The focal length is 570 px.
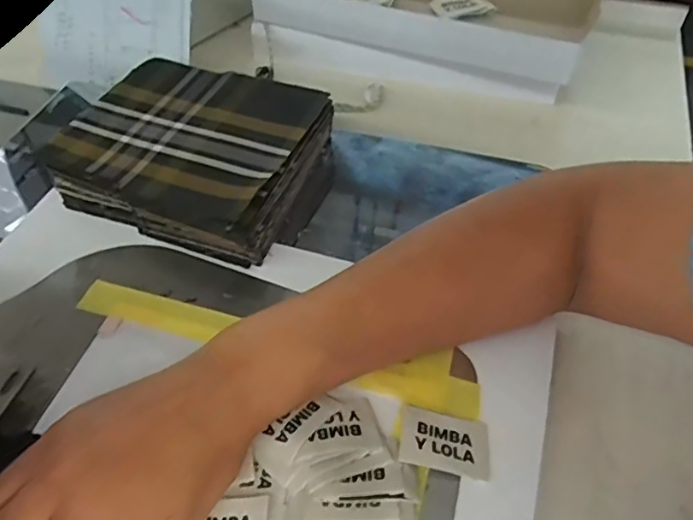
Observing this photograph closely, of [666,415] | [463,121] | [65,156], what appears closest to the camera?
[666,415]

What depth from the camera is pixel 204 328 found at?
36.6 centimetres

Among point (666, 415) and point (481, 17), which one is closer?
point (666, 415)

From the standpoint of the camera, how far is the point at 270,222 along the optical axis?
1.306 feet

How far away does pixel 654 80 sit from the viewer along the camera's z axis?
1.732 feet

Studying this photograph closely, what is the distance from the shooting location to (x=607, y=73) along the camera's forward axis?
1.774 feet

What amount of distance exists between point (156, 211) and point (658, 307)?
30.9 centimetres

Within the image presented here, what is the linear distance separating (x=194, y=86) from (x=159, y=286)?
173 millimetres

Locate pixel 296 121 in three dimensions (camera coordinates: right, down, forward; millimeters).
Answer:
(-37, -103, 422)

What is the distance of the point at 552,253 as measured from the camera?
0.998 feet

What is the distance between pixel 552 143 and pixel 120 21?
41.4cm

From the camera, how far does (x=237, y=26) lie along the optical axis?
2.063 ft

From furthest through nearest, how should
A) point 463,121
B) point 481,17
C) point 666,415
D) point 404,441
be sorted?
point 481,17, point 463,121, point 666,415, point 404,441

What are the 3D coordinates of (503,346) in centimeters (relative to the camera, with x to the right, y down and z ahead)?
(9.9, 5.4, 35.5)

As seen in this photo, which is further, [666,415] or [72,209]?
[72,209]

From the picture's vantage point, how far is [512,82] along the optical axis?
1.720ft

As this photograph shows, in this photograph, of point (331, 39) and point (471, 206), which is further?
point (331, 39)

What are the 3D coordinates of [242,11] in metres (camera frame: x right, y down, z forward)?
(-0.115, -0.273, 0.623)

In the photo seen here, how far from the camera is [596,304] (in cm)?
32.4

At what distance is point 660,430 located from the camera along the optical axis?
1.117ft

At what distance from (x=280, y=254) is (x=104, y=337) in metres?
0.128

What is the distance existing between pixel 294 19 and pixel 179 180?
0.831 feet

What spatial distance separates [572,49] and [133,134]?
13.96 inches
